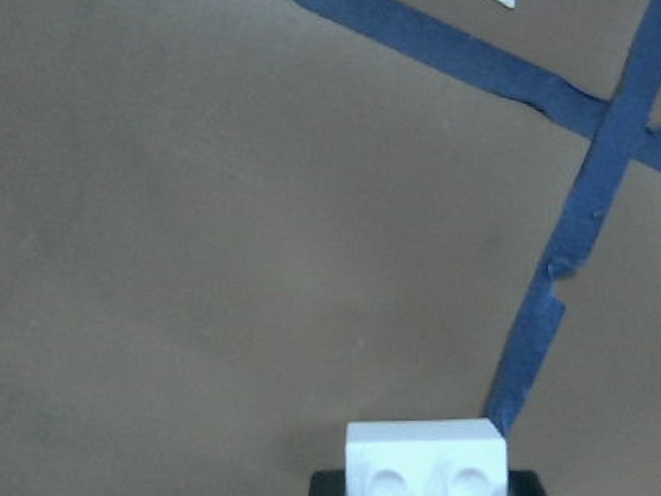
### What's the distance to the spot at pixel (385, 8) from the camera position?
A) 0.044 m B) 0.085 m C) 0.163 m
C

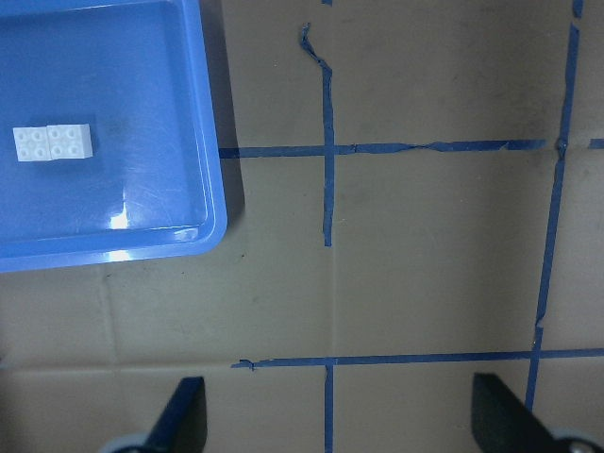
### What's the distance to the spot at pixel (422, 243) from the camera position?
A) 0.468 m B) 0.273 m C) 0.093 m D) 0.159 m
A

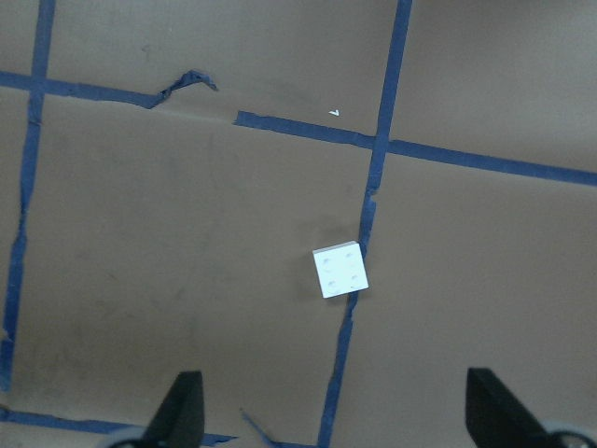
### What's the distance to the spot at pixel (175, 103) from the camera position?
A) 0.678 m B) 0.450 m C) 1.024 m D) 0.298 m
D

